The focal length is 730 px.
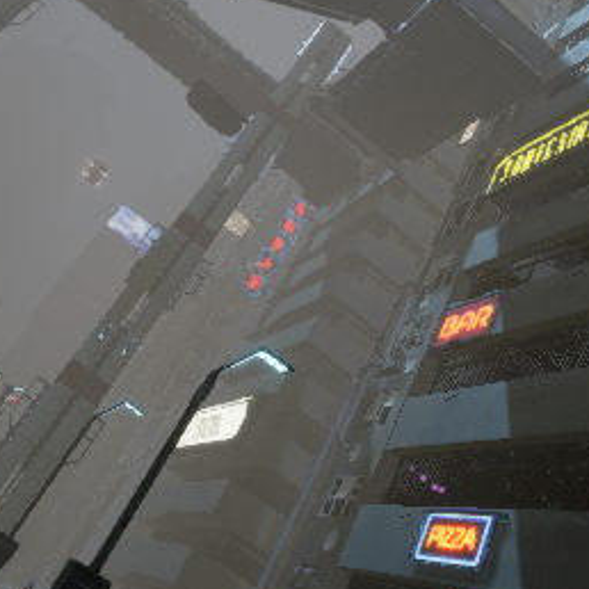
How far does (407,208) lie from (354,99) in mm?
9970

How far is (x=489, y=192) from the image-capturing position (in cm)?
2400

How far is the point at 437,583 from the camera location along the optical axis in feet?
52.2

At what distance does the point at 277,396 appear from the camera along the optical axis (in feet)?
126

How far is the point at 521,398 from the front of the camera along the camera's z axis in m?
16.7

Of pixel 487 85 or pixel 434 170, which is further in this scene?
pixel 434 170

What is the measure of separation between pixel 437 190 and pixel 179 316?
44.3m

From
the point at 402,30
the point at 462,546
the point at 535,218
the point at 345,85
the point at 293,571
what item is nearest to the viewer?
the point at 462,546

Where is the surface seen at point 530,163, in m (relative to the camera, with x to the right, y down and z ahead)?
(7.63, -4.28, 22.78)

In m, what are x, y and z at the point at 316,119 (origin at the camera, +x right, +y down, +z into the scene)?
(1.41, -11.09, 44.51)

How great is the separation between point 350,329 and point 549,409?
25188 mm

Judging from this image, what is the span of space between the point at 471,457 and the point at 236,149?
2651 centimetres

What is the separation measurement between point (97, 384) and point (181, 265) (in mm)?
6794

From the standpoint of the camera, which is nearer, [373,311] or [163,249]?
[163,249]

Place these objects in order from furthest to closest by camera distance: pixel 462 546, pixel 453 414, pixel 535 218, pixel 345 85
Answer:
pixel 345 85, pixel 535 218, pixel 453 414, pixel 462 546

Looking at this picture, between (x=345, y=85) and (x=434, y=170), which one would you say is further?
(x=434, y=170)

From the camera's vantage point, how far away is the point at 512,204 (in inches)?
929

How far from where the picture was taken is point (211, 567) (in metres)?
35.0

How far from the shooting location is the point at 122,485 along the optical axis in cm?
6826

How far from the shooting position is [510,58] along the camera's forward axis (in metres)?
27.9

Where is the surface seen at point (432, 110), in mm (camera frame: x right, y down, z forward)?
(6623, -8820, 33451)

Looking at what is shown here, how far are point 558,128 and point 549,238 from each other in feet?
15.7

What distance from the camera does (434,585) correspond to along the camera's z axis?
53.0 feet
